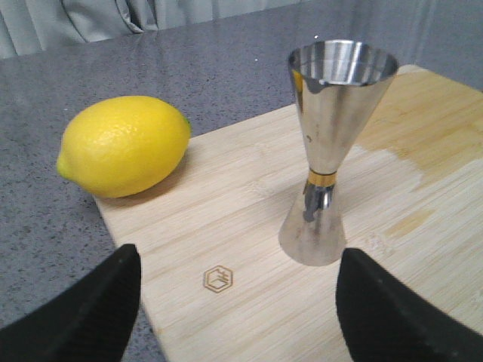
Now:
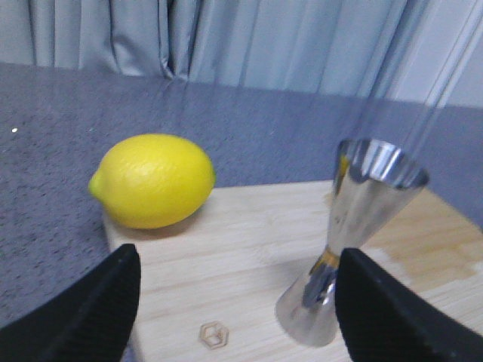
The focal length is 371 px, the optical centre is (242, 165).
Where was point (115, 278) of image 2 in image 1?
on the gripper
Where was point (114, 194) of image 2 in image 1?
[82, 169]
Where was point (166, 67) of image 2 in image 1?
[130, 22]
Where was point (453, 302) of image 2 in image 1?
[473, 183]
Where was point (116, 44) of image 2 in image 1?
[71, 14]
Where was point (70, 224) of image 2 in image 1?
[61, 208]
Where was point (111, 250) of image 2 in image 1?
[105, 222]
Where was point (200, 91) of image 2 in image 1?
[173, 37]
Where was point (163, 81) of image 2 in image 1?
[132, 37]
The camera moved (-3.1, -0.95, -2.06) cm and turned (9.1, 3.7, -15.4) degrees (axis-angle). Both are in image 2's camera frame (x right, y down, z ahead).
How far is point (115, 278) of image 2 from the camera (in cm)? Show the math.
Match in image 1: it moves with the camera, so can't triangulate
Estimated depth ~ 9.1 cm
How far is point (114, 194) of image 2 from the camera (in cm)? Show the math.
Match in image 1: (82, 169)
Lens distortion: small
Corrected for the turn = (82, 169) rotated by (-9.1, -3.7, 15.4) degrees = (49, 181)
Shift in x = 49 - 114 = -65 px
Pixels from centre = 49 - 242 = -193 px
Depth = (focal length * move right - pixels from centre * move ahead) / shift = (371 * (-3.1) - (-193) * (-2.06)) / (-65) = (-1150.1 - 397.58) / (-65) = -1547.68 / (-65) = 23.8 cm
